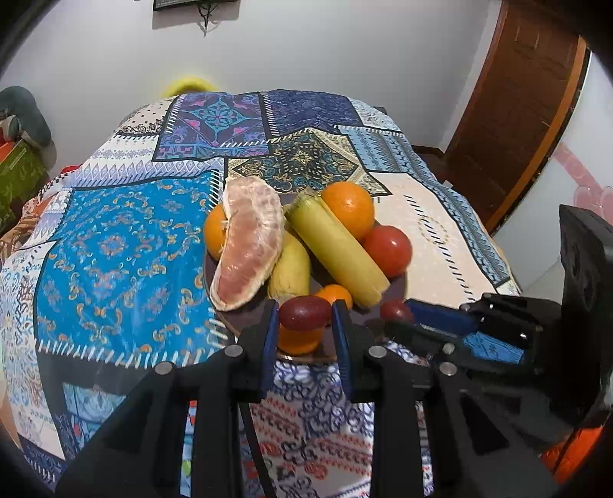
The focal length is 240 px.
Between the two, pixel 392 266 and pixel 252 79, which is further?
pixel 252 79

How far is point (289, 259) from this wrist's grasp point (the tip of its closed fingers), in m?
0.065

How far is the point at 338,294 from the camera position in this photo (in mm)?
179

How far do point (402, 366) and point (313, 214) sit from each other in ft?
0.445

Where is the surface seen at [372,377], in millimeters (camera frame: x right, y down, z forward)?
(22, 45, 70)

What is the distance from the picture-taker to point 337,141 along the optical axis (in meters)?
0.412

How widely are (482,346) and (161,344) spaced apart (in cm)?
33.3

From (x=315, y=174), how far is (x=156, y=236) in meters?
0.237

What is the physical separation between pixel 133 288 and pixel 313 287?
17.3 cm

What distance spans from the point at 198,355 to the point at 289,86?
132.9 centimetres

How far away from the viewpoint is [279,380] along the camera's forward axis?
0.522ft

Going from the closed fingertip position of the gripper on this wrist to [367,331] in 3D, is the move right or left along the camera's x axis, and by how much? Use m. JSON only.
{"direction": "right", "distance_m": 0.026}

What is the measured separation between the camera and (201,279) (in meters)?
0.195

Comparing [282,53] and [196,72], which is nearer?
[196,72]

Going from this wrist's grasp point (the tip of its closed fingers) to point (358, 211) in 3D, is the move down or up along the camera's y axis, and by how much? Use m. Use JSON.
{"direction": "up", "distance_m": 0.067}

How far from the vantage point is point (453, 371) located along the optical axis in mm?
63

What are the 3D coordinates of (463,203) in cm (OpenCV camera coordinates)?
(28.7, -8.1, 36.1)

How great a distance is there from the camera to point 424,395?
62mm

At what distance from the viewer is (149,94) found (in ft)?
2.577

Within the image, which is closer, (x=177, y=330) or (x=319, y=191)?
(x=177, y=330)

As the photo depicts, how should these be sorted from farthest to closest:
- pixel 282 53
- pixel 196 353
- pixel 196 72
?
pixel 282 53, pixel 196 72, pixel 196 353

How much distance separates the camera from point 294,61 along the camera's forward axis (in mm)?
953

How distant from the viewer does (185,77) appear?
2.668 feet

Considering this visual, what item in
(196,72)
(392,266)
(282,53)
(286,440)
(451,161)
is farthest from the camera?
(451,161)

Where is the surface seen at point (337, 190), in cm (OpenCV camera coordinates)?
(2.8, -5.4, 21.7)

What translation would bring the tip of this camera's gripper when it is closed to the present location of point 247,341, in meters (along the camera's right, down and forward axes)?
(-0.024, 0.004, -0.042)

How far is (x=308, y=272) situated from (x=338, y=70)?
53.75 inches
